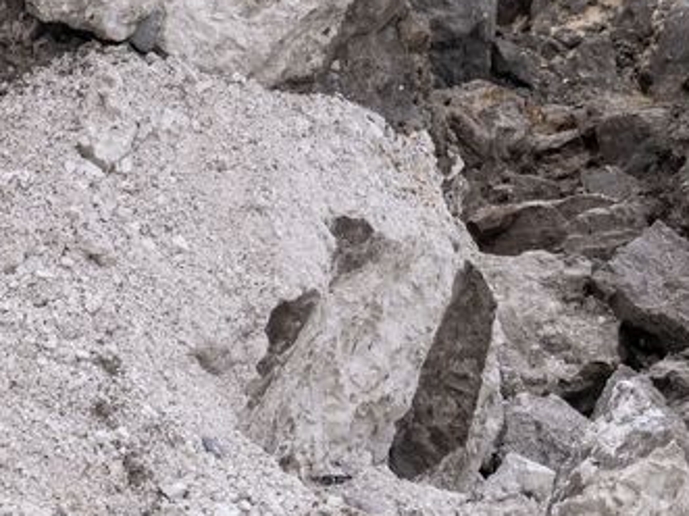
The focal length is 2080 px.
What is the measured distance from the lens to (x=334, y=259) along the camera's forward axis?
24.3ft

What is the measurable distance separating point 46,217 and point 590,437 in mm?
1947

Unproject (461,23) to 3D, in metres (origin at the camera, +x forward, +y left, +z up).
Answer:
(14.04, -0.79, 1.59)

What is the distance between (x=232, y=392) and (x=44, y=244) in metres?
0.79

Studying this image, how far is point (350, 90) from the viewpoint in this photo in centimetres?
818

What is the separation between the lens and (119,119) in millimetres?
7426

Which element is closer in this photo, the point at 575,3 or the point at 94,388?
the point at 94,388

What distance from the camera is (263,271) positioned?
7104mm

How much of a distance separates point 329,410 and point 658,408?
112cm

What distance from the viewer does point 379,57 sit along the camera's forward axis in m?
8.37

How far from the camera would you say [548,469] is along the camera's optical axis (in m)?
7.41

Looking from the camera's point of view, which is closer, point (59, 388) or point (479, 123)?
point (59, 388)

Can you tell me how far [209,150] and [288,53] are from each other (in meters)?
0.70

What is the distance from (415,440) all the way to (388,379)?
0.35m

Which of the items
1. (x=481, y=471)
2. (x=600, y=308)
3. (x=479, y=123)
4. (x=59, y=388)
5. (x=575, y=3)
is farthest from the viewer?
(x=575, y=3)

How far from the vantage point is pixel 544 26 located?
15538 millimetres

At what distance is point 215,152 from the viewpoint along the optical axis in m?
7.43

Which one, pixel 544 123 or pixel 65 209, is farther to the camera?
pixel 544 123

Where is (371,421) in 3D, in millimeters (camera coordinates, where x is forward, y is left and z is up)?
(7274, -95, -567)

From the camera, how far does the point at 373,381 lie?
7.31 meters

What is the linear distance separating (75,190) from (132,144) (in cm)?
37

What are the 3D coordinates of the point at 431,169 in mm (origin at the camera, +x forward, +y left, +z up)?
(8291, -349, 353)

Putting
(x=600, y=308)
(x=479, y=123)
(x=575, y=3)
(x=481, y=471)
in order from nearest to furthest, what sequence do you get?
1. (x=481, y=471)
2. (x=600, y=308)
3. (x=479, y=123)
4. (x=575, y=3)
